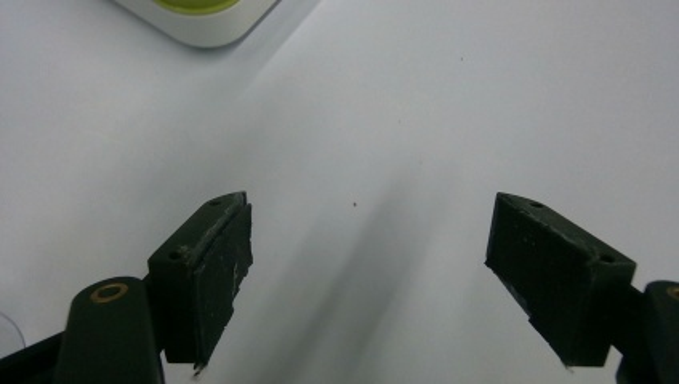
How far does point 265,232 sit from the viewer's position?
5.56 inches

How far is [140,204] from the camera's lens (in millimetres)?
139

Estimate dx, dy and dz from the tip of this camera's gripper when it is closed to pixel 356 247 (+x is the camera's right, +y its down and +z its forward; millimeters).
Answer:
(-3, 15, 31)

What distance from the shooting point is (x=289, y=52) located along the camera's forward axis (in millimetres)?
166

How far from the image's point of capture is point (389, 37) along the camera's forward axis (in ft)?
0.575

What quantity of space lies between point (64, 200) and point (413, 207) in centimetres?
14.1

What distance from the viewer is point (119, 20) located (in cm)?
16.0

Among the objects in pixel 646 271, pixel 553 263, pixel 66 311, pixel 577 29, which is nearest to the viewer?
pixel 553 263

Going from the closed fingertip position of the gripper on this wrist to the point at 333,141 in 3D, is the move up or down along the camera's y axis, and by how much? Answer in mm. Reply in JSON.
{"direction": "up", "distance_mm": 30}

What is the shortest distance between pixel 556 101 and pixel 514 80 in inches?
0.94

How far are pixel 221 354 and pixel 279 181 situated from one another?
7.0 centimetres

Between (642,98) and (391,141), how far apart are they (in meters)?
0.143

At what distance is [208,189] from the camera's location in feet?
0.470

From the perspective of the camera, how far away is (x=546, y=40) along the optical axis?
7.37 inches

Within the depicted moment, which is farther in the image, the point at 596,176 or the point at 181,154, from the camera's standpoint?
the point at 596,176

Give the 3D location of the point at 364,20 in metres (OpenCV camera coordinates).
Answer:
(0.013, -0.088, 0.177)

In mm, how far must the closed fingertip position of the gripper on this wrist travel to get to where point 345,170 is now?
43

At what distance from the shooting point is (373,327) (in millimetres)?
136

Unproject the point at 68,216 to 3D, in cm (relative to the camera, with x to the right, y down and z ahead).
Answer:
(-10.6, 1.0, 13.4)

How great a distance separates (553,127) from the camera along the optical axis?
0.172 meters

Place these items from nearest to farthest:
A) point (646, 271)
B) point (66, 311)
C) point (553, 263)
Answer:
1. point (553, 263)
2. point (66, 311)
3. point (646, 271)

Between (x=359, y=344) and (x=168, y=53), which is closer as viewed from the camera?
(x=359, y=344)

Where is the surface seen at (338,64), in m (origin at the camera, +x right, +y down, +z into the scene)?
(-0.001, -0.061, 0.167)

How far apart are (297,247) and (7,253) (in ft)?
0.350

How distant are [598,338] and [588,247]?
18 mm

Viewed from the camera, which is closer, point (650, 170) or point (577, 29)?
point (650, 170)

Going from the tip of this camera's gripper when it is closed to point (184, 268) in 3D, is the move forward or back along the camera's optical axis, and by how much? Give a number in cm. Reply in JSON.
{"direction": "back", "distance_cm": 5.0}
